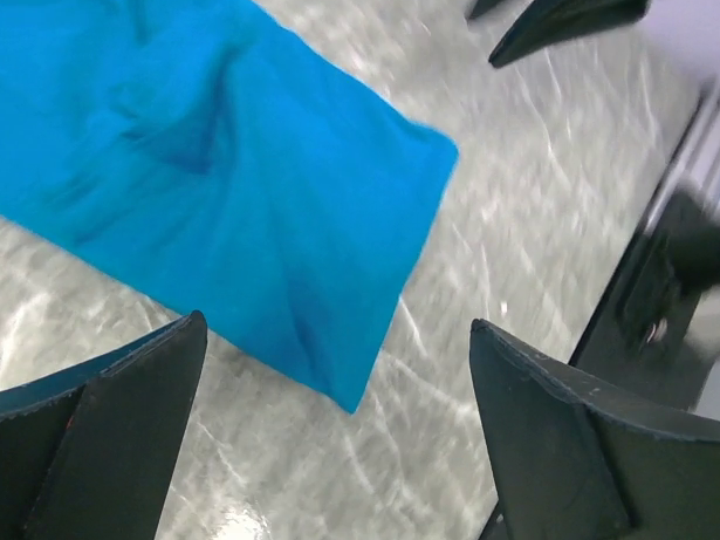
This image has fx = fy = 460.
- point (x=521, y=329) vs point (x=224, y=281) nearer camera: point (x=224, y=281)
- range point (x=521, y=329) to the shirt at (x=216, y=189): 10.0 inches
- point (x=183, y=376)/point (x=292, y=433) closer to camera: point (x=183, y=376)
